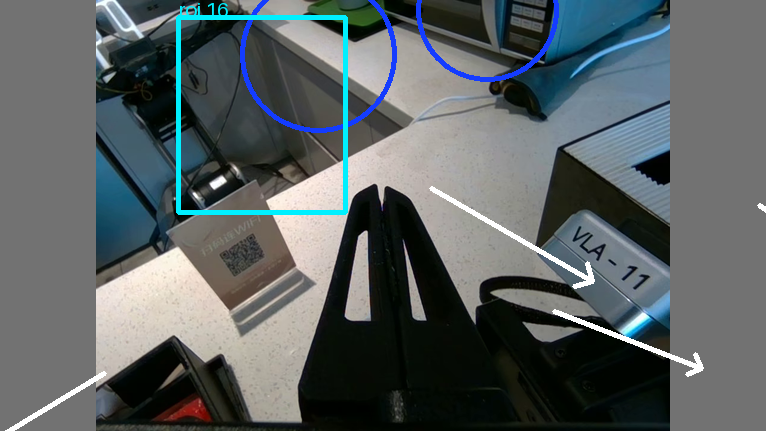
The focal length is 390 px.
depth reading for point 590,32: 70 cm
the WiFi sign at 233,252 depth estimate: 42 cm
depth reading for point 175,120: 120 cm
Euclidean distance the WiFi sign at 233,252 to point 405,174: 29 cm
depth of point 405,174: 60 cm
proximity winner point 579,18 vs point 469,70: point 579,18
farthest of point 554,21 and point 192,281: point 554,21
